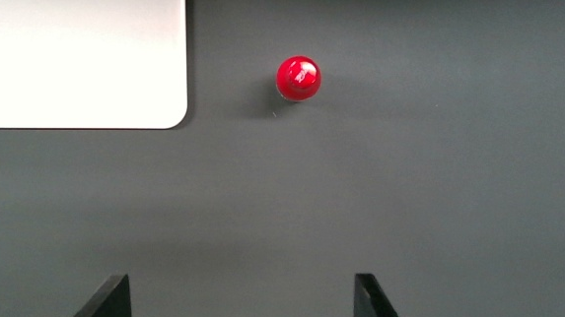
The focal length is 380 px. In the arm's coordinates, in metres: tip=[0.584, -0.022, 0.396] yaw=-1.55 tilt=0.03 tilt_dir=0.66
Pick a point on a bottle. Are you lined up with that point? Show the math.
Bottle: at (297, 79)
Going straight down, the gripper lands at: (262, 159)
Error right in the image ≈ 0.043 m
Error up in the image ≈ 0.102 m
Image right, in the arm's axes = (cos(yaw), sin(yaw)) = (cos(-1.55), sin(-1.55)) = (0.021, -1.000)
Image up, in the arm's axes = (-sin(yaw), cos(yaw)) = (1.000, 0.021)
Move = error right * image right + error up * image up = 0.043 * (0.021, -1.000) + 0.102 * (1.000, 0.021) = (0.103, -0.041) m
Target = tip + move = (0.584, -0.022) + (0.103, -0.041) = (0.687, -0.063) m
Length of the move = sqrt(0.103^2 + (-0.041)^2) = 0.111 m
Lined up (within 0.02 m)? 0.111 >= 0.02, so no
